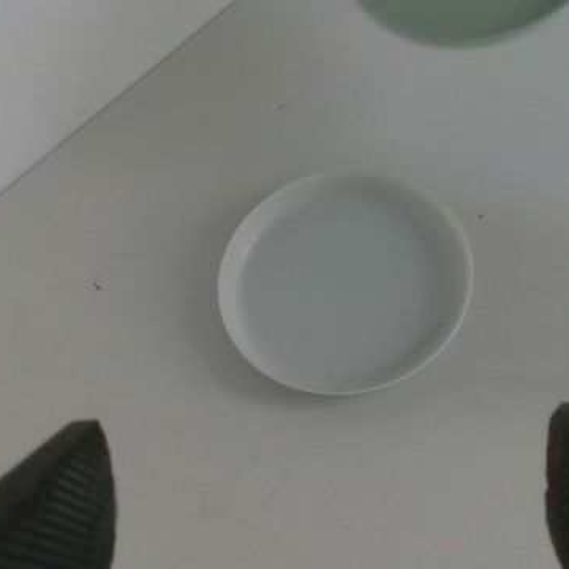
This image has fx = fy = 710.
* **depth reading for the white bowl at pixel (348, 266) (m):** 0.56
* **the white bowl side relative to gripper (left/right):** right
